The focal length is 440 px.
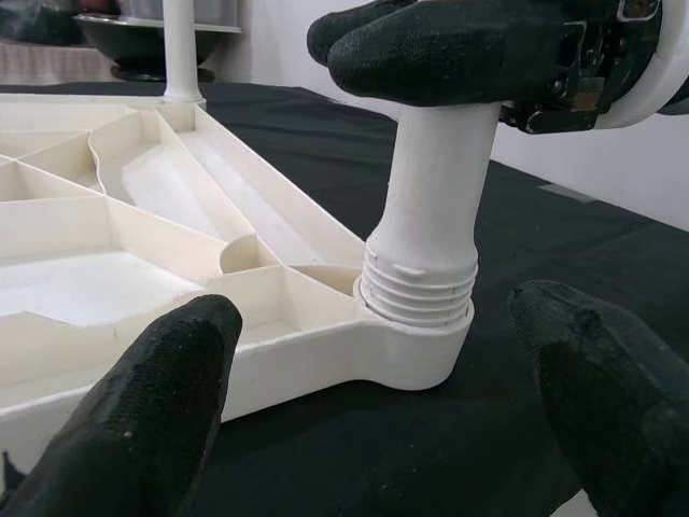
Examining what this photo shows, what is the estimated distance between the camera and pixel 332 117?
2.537ft

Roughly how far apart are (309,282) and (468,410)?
3.96 inches

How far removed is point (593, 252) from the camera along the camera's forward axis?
0.394 metres

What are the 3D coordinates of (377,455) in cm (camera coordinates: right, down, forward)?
(1.2, 8.3, 18.5)

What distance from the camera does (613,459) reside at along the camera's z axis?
2.62 inches

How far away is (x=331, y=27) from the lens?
0.559ft

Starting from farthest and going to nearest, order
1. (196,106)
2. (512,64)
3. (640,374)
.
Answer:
(196,106), (512,64), (640,374)

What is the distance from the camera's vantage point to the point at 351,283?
23.6 centimetres

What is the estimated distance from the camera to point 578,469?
0.074 m

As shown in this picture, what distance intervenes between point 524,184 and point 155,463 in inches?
22.39

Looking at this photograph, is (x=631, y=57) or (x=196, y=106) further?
(x=196, y=106)

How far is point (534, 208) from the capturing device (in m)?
0.483

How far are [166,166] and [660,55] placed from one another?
407mm

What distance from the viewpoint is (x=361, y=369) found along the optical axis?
8.38 inches

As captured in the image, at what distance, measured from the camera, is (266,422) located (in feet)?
0.634

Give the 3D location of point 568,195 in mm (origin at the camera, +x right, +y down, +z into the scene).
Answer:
(270, -78, 532)

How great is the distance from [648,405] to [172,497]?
0.227 feet

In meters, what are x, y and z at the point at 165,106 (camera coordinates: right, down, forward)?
(-0.231, -0.194, 0.547)

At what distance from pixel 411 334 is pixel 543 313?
0.375ft

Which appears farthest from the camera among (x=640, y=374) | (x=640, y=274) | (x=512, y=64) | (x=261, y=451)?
(x=640, y=274)

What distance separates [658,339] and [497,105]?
0.380ft

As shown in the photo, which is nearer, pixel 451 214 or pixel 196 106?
pixel 451 214
